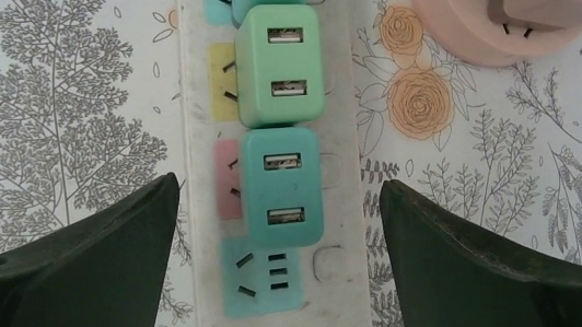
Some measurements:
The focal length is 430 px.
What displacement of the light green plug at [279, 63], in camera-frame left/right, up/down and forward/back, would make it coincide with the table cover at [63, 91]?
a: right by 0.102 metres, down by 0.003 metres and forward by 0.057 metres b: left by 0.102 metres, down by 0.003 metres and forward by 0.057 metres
b
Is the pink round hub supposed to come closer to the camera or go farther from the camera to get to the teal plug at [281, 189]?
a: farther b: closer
b
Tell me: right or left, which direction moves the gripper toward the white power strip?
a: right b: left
a
